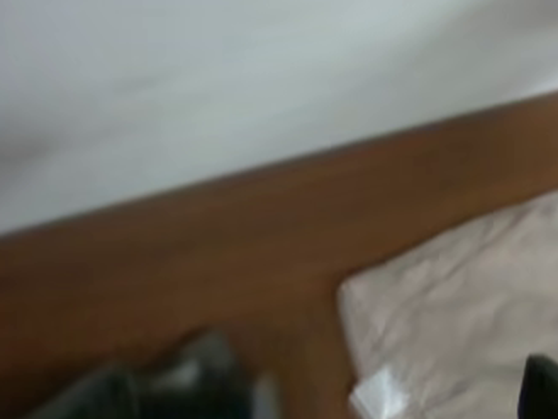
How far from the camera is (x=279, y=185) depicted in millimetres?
581

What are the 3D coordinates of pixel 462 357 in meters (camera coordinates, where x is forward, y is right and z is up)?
(0.479, 0.163, -0.131)

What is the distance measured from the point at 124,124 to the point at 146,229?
0.134 m

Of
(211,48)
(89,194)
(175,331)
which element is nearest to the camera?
(211,48)

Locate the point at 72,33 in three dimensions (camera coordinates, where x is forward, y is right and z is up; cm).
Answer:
(39.1, -14.2, 12.2)

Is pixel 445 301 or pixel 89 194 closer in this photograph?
pixel 445 301

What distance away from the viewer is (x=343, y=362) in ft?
1.628

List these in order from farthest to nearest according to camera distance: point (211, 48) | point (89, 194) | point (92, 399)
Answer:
point (89, 194) → point (211, 48) → point (92, 399)

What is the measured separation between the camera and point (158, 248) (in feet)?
1.888

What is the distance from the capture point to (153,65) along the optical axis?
1.415 ft

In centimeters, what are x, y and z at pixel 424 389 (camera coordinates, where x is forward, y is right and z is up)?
(47.3, 12.7, -15.6)

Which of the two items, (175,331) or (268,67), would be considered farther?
(175,331)

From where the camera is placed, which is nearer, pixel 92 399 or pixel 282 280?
pixel 92 399

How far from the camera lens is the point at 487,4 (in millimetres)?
435

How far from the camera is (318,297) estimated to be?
52.5 cm

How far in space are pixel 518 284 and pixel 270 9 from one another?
328 millimetres

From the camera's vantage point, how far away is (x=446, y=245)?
1.715ft

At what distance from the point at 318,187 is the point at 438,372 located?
21.6 centimetres

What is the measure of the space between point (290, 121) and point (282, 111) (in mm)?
20

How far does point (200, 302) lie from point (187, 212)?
9.8 cm

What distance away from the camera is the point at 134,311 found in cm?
55.2

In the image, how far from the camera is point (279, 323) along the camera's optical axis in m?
0.521

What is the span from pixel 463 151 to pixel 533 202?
8.7 centimetres
